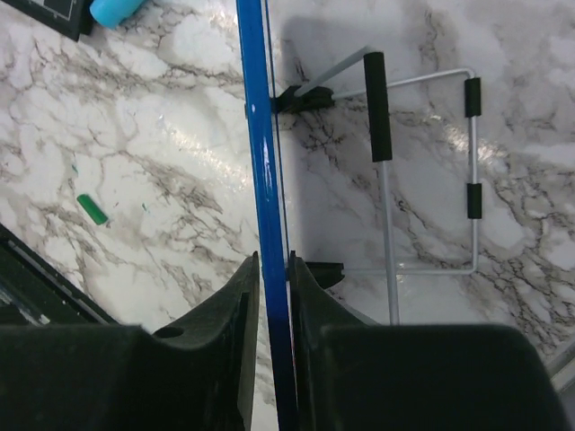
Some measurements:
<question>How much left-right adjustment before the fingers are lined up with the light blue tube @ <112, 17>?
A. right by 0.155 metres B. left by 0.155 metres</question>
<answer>B</answer>
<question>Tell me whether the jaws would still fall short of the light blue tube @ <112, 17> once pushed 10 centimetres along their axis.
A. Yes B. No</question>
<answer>A</answer>
